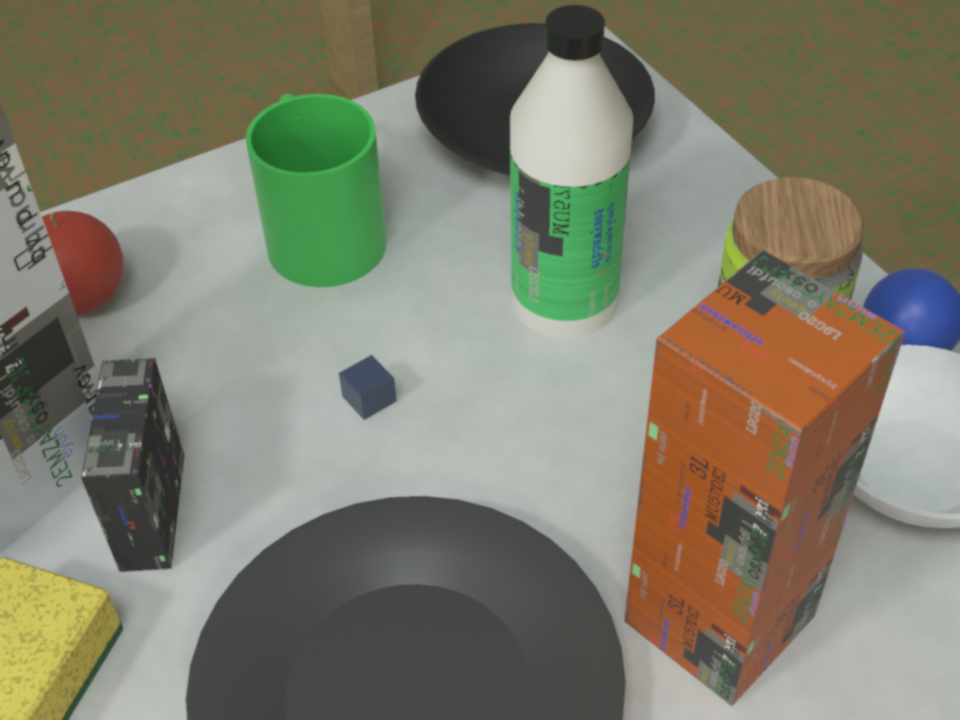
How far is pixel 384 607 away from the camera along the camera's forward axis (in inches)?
26.22

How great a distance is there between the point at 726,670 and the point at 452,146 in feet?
1.304

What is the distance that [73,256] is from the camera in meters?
0.772

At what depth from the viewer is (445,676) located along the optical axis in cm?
63.9

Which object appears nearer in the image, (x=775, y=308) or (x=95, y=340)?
(x=775, y=308)

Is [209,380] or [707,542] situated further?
[209,380]

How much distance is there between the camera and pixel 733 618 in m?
0.582

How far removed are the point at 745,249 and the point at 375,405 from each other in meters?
0.226

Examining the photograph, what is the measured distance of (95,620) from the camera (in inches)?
24.93

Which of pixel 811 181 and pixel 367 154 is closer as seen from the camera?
pixel 811 181

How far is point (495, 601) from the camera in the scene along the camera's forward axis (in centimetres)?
66.5

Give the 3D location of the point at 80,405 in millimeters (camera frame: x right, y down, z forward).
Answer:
(-210, 24, 696)

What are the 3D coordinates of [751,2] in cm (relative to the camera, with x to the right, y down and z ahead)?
(53.0, -69.8, 258.5)

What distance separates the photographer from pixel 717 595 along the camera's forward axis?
1.906 feet

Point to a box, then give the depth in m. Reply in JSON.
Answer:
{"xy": [751, 467], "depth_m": 0.509}

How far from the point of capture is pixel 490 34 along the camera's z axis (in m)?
0.946

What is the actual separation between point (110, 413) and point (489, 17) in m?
2.048

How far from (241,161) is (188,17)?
5.946 ft
